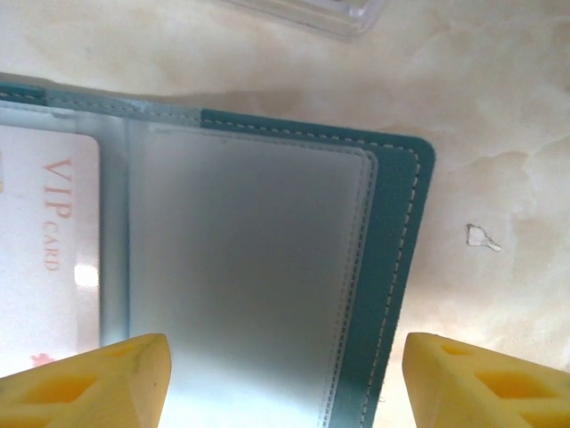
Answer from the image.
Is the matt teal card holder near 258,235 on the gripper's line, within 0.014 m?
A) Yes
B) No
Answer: B
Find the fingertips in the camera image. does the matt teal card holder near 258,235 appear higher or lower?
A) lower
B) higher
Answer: B
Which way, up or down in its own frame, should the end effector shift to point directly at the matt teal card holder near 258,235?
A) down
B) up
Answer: B
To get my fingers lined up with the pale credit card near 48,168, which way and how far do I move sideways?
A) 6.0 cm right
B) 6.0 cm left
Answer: B
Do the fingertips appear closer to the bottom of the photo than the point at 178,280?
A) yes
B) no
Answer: A
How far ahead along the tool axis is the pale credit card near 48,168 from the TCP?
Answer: 1.5 cm
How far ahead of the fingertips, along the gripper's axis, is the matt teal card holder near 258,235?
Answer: 1.4 cm
